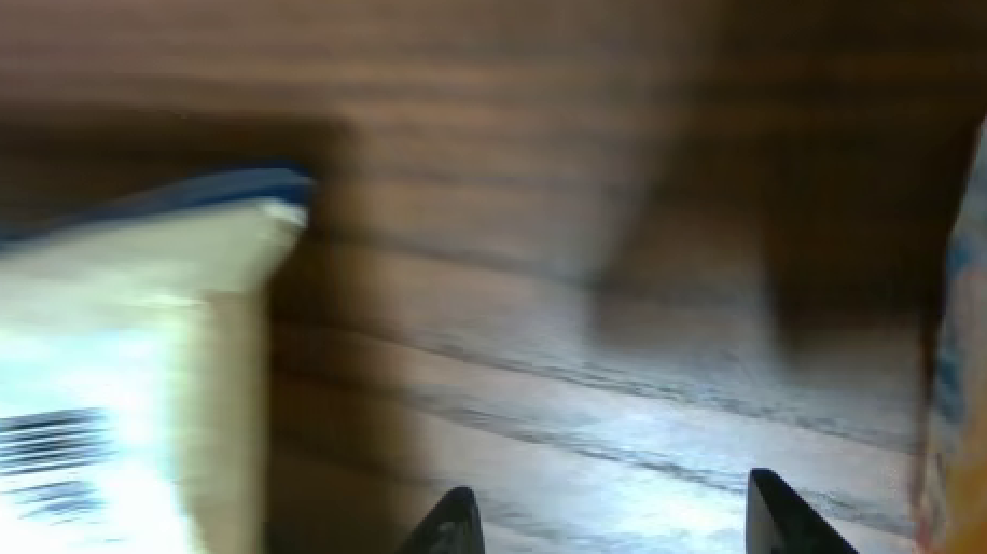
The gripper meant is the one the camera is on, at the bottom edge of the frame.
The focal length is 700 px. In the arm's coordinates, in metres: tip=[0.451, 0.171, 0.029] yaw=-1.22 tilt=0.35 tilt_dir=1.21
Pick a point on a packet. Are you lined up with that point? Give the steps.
Packet: at (91, 328)
Spot straight below the gripper: (640, 450)
Gap right in the image ≈ -0.075 m
Gap up in the image ≈ 0.025 m
Image right, in the arm's axes = (cos(yaw), sin(yaw)) = (cos(-1.22), sin(-1.22)) = (0.344, -0.939)
Image up, in the arm's axes = (-sin(yaw), cos(yaw)) = (0.939, 0.344)
Move = gap right × image right + gap up × image up = -0.075 × (0.344, -0.939) + 0.025 × (0.939, 0.344) = (-0.002, 0.079) m
Target = tip + move = (0.451, 0.171) + (-0.002, 0.079) = (0.449, 0.250) m
Length of the move = √((-0.002)² + 0.079²) = 0.079 m
Lined up (within 0.02 m)? 0.079 ≥ 0.02, so no
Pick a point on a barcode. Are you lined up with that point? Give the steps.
Barcode: at (44, 449)
Spot straight below the gripper: (640, 450)
Gap right in the image ≈ -0.078 m
Gap up in the image ≈ 0.009 m
Image right, in the arm's axes = (cos(yaw), sin(yaw)) = (cos(-1.22), sin(-1.22)) = (0.344, -0.939)
Image up, in the arm's axes = (-sin(yaw), cos(yaw)) = (0.939, 0.344)
Move = gap right × image right + gap up × image up = -0.078 × (0.344, -0.939) + 0.009 × (0.939, 0.344) = (-0.018, 0.076) m
Target = tip + move = (0.451, 0.171) + (-0.018, 0.076) = (0.433, 0.247) m
Length of the move = √((-0.018)² + 0.076²) = 0.078 m
Lined up (within 0.02 m)? 0.078 ≥ 0.02, so no
